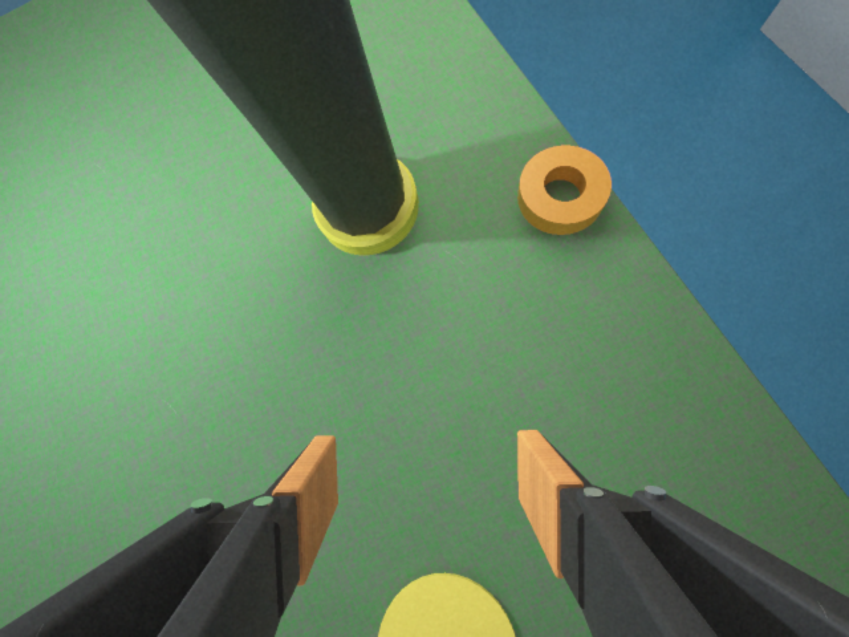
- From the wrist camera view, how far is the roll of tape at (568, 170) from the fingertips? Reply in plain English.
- Roughly 10.7 in.
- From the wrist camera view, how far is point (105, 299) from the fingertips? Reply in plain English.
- Roughly 14.6 in.
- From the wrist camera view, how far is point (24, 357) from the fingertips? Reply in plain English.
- Roughly 16.5 in.
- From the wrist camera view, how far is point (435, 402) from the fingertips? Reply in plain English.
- Roughly 6.0 in.
